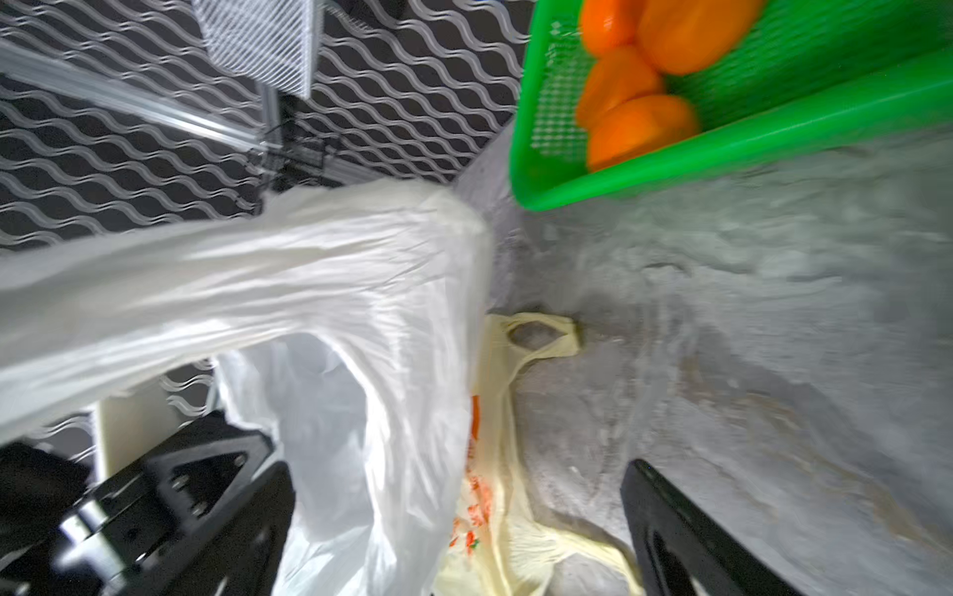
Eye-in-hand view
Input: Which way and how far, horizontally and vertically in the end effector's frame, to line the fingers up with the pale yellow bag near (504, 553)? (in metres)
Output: 0.043 m to the right and 0.304 m down.
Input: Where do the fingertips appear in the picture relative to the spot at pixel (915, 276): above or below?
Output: Below.
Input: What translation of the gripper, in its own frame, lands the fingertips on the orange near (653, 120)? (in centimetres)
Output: 13.1 cm to the right, 8.4 cm up and 19.5 cm forward.
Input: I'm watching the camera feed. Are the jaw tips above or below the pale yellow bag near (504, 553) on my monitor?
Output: Above.
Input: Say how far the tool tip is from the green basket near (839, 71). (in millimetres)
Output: 290 mm.
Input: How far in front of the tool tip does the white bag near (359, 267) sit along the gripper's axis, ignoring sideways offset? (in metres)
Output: 0.102 m.
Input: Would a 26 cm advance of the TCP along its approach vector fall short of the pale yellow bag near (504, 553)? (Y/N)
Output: N.
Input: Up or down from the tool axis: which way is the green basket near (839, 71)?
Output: Up.
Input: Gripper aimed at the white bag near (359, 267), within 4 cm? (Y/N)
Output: N.
